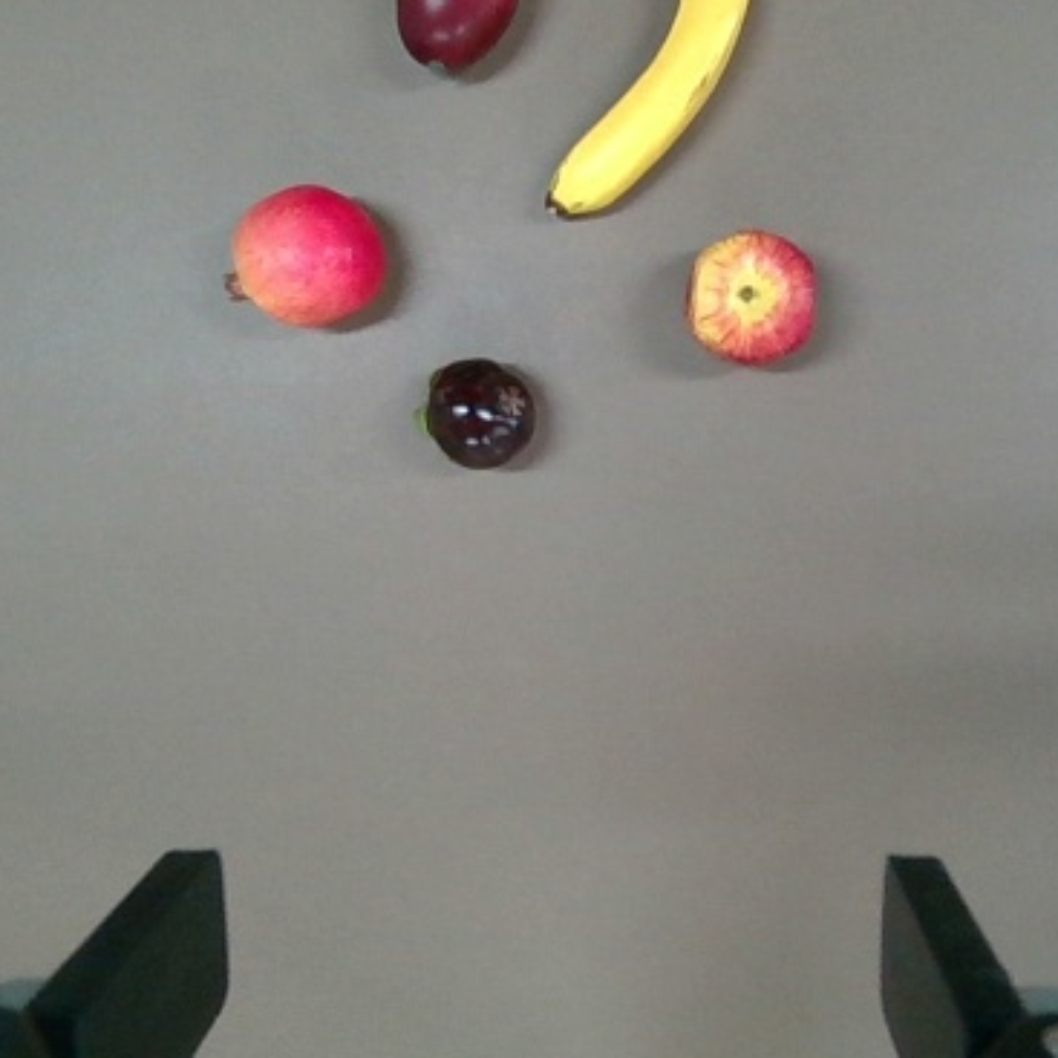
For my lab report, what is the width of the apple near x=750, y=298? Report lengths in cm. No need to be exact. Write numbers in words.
six centimetres

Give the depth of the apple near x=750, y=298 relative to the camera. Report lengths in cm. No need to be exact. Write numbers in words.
fifty-seven centimetres

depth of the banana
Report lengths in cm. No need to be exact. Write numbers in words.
fifty-nine centimetres

